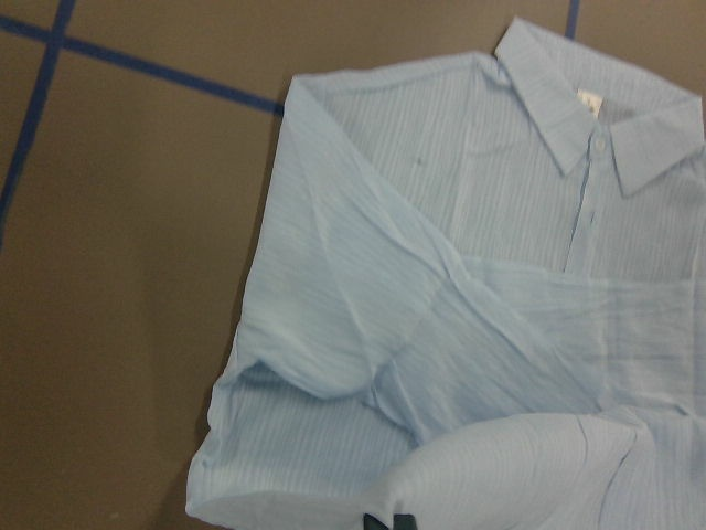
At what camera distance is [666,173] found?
1.575 feet

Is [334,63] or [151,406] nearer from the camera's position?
[151,406]

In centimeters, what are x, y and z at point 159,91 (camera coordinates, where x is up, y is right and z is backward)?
(13.0, -14.3, -37.7)

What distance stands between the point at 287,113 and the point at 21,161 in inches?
7.42

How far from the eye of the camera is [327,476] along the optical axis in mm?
381

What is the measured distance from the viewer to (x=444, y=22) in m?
0.438

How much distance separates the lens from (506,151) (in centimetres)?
44.1

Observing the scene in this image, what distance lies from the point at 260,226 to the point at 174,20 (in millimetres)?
167

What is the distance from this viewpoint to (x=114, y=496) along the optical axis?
34.8cm

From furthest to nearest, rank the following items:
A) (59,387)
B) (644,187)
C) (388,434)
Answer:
(644,187) > (388,434) > (59,387)

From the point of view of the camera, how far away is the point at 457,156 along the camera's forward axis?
0.429m

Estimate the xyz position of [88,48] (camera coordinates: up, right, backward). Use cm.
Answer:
(15.9, -19.1, -36.8)

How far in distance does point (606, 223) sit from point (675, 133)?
126 millimetres

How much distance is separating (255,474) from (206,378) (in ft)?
0.253

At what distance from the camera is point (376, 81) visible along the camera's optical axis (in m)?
0.419

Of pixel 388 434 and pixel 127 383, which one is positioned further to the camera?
pixel 388 434

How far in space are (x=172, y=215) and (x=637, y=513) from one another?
0.442 m

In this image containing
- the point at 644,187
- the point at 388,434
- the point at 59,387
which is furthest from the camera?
the point at 644,187

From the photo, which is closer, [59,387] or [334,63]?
[59,387]

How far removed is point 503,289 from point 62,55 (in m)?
0.378

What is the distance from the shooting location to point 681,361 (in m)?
0.462

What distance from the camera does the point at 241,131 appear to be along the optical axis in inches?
15.33

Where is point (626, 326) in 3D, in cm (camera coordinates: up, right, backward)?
(-5.1, 23.9, -45.1)
